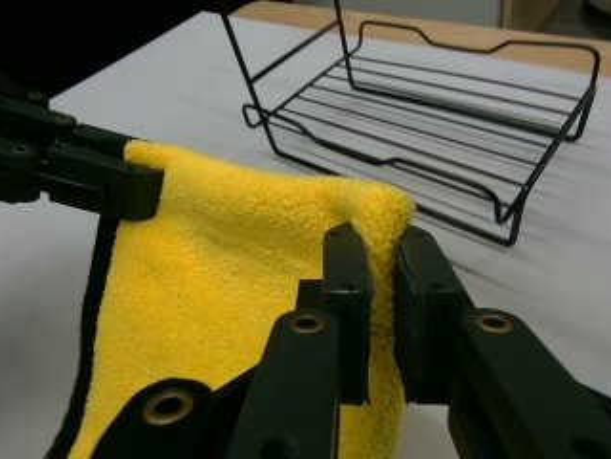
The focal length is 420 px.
the rack at 440,123 observed depth = 319 millimetres.
3D dist the towel at 220,278 to the spot at pixel 214,102 = 335 millimetres.
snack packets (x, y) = Not in this picture.
